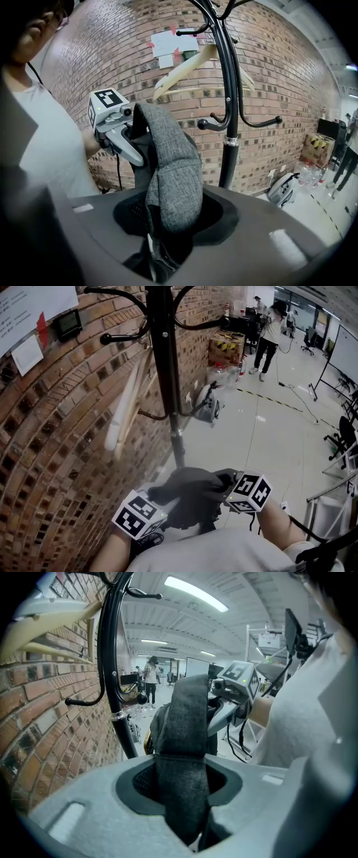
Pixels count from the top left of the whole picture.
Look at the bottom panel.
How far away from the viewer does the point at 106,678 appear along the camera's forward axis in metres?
0.16

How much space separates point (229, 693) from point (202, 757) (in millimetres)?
147

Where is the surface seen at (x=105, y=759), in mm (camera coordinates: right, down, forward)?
(-639, 393, 543)

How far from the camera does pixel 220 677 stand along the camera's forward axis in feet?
0.58

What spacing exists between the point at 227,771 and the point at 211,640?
4.90 m

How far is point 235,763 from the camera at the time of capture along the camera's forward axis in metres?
0.07

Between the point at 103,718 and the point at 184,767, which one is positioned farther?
the point at 103,718

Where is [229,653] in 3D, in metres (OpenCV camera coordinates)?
(2.954, -3.615, 3.844)

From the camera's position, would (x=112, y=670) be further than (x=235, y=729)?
No

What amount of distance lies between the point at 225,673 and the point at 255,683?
2.80 inches

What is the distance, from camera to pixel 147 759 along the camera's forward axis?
8.2 cm

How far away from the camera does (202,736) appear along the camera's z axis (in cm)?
8.9

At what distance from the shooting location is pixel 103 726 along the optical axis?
66.8cm

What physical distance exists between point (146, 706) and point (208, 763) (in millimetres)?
2873

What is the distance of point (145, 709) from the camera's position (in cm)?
247.9

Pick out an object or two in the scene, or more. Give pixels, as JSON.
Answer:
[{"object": "thin black cable", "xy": [241, 740]}]

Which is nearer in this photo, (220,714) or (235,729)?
(220,714)

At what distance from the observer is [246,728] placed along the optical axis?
1371 millimetres
